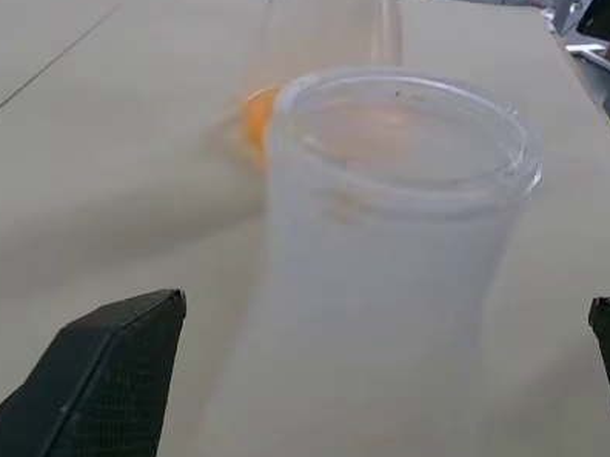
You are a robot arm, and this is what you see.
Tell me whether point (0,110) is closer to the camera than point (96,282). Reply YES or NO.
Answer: NO
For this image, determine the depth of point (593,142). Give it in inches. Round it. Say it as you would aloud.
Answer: Fifteen inches
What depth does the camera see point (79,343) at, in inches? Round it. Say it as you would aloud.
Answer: Three inches
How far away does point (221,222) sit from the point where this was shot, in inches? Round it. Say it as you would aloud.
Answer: Eleven inches
